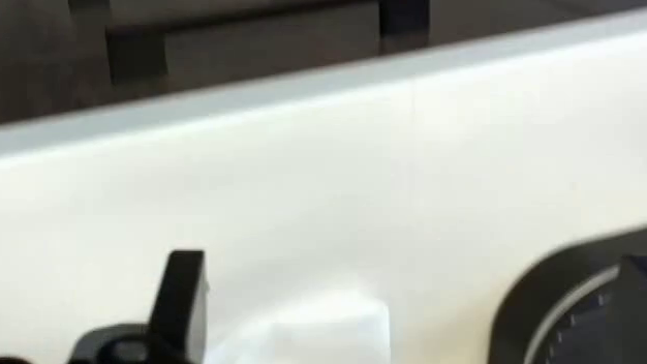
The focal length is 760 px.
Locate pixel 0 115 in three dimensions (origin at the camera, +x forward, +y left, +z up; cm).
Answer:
(41.4, 18.2, 3.8)

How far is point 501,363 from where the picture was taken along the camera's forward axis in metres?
0.50

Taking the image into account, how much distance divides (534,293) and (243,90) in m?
0.23

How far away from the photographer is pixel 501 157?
17.75 inches

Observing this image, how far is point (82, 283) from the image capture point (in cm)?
37.4

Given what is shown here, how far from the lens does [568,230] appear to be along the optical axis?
19.64 inches

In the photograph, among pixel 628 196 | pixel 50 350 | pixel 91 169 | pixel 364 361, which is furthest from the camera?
pixel 628 196

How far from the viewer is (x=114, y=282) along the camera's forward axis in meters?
0.38

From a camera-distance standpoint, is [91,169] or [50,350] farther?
[50,350]

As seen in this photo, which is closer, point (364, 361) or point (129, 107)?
point (129, 107)

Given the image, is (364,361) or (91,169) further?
(364,361)

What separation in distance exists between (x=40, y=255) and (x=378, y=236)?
0.613 feet

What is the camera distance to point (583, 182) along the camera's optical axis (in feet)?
1.59

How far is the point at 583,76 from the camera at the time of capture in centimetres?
44.9

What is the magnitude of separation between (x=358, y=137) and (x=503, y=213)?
120mm

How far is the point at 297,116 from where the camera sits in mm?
386

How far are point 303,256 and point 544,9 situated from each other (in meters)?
0.27

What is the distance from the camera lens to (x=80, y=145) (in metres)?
0.35

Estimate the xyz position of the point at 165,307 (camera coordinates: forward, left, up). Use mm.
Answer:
(129, 27, -22)

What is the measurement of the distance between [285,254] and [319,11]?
8.69 inches

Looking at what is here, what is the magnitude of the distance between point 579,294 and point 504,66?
0.15 m

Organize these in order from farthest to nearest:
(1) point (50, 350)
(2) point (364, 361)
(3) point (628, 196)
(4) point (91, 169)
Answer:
(3) point (628, 196) > (2) point (364, 361) > (1) point (50, 350) > (4) point (91, 169)

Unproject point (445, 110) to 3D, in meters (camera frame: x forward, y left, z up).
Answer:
(0.421, -0.066, 0.039)
